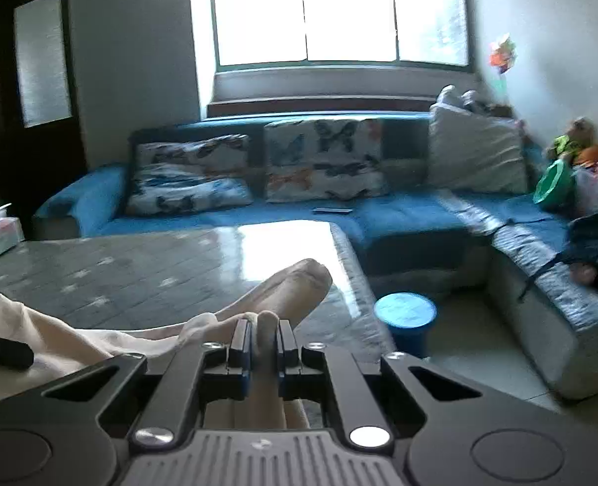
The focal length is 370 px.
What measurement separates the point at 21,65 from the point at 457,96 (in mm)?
2995

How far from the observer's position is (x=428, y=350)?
124.2cm

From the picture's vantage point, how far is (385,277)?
4.661 feet

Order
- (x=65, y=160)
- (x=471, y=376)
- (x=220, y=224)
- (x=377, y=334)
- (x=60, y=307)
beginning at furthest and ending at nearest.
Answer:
(x=65, y=160)
(x=220, y=224)
(x=471, y=376)
(x=60, y=307)
(x=377, y=334)

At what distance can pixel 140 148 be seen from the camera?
1.789m

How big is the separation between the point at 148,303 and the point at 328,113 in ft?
5.963

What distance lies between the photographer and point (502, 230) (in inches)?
52.42

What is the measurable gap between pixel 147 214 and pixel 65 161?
111.6cm

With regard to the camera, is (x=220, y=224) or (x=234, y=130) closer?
(x=220, y=224)

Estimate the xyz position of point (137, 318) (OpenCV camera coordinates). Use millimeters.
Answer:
(-189, 90, 398)

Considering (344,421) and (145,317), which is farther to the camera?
(145,317)

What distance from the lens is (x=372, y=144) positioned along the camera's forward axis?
1.843 meters

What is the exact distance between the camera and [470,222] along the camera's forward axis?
1.434m

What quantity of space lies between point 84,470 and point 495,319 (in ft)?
5.229

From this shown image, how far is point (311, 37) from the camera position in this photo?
242.1 centimetres

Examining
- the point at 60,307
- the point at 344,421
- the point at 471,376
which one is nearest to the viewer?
the point at 344,421

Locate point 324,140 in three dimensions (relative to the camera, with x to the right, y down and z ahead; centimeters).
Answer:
(13.3, -51.5, 180.3)

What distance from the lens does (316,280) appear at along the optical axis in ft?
0.606

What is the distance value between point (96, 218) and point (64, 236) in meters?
0.182

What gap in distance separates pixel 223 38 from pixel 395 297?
2227 millimetres

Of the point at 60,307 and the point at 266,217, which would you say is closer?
the point at 60,307

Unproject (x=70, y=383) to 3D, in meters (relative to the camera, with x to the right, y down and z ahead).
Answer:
(-0.051, 0.032, 0.067)

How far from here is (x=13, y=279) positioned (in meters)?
0.477
